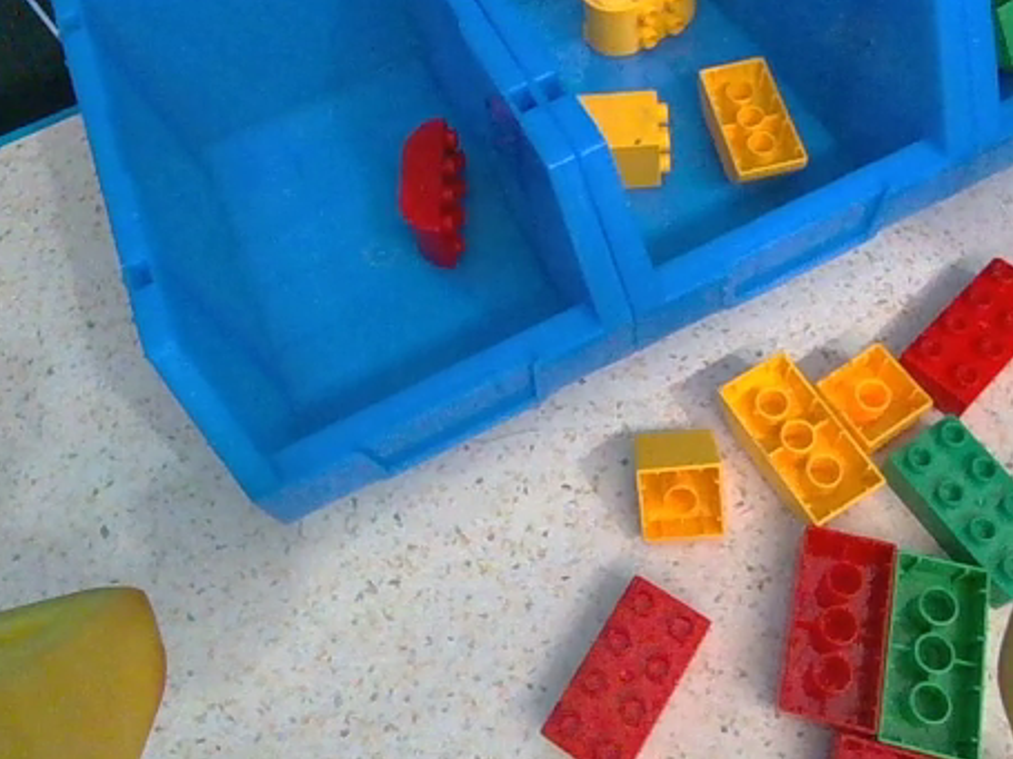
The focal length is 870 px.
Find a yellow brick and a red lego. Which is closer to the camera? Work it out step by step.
Yellow brick: at (758, 143), depth ≈ 39.4 cm
Red lego: at (611, 706), depth ≈ 29.6 cm
Comparison: 29.6 < 39.4
Closer: red lego
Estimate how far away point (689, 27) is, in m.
0.454
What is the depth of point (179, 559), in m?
0.354
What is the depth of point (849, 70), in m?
0.374
